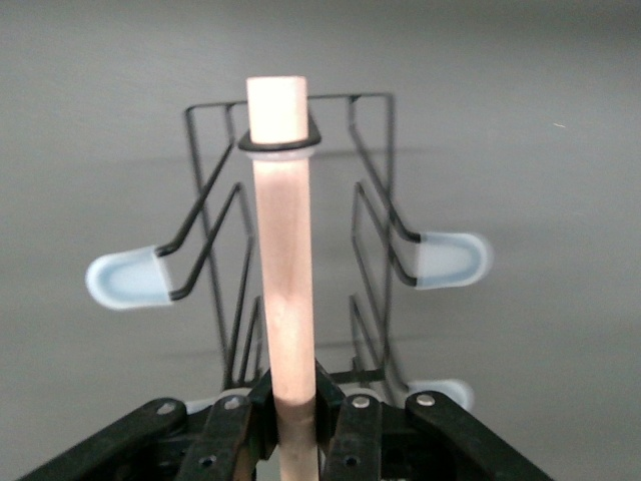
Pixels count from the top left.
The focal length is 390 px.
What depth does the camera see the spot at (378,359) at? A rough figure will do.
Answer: 49cm
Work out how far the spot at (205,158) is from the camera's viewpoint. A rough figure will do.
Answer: 42cm
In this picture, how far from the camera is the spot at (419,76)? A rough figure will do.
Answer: 42cm
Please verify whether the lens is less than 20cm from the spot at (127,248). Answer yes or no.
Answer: no
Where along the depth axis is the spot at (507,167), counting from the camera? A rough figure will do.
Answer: 45cm
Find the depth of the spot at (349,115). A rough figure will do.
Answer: 42cm
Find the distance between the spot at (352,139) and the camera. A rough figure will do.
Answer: 43cm
